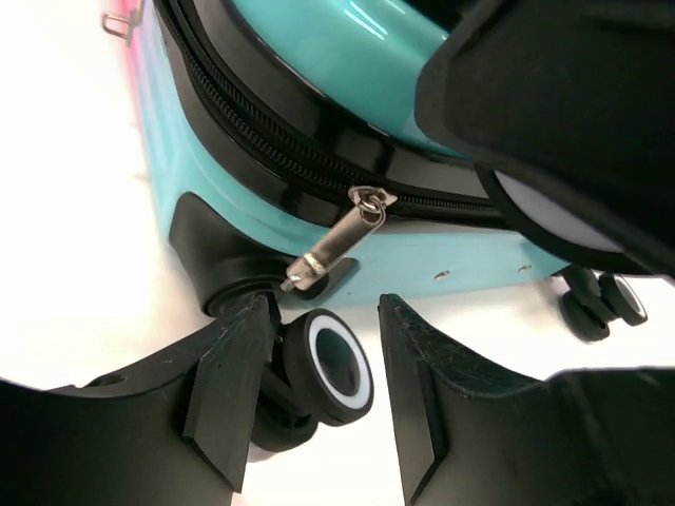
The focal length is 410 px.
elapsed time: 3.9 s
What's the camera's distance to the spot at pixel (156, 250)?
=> 23.3 centimeters
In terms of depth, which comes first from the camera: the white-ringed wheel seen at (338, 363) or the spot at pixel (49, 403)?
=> The spot at pixel (49, 403)
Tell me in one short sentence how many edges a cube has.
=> A cube has twelve edges.
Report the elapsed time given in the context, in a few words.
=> 3.9 s
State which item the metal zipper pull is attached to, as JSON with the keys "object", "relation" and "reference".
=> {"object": "metal zipper pull", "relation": "on", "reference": "turquoise suitcase"}
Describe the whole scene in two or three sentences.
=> A glossy turquoise suitcase with black trim and small black wheels is seen close up against a plain white surface. A metal zipper pull hangs from the black zipper that runs along it. Two dark gripper fingers reach in from the bottom of the view.
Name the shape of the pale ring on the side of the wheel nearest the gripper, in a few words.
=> A circular ring
